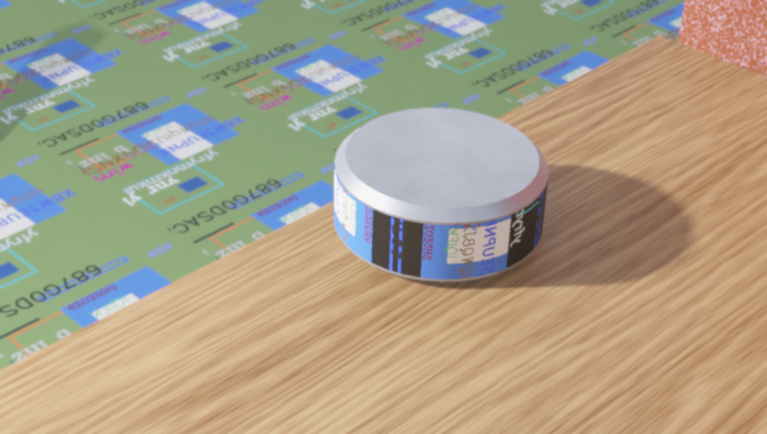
**Distance, the surface at (585, 266) to the can seen at (440, 194)?**
The segment joining the surface at (585, 266) and the can seen at (440, 194) has a length of 69 mm.

**Distance, the surface at (383, 122) to the surface at (370, 143)?**
The segment joining the surface at (383, 122) and the surface at (370, 143) has a length of 18 mm.

**Distance, the surface at (486, 244) to the surface at (348, 200)?**
The segment joining the surface at (486, 244) and the surface at (348, 200) has a length of 56 mm.

**Distance, the surface at (534, 159) to the surface at (468, 179)?**
The segment joining the surface at (534, 159) and the surface at (468, 179) has a length of 31 mm.

**The can seen at (440, 194): less than 1000 mm from camera?**
yes

**Determine whether the surface at (348, 200) is located at a distance greater than 1000 mm from the camera.**
no

**What's the distance to the surface at (534, 159) from the camera position?**
The z-distance from the camera to the surface at (534, 159) is 535 mm.

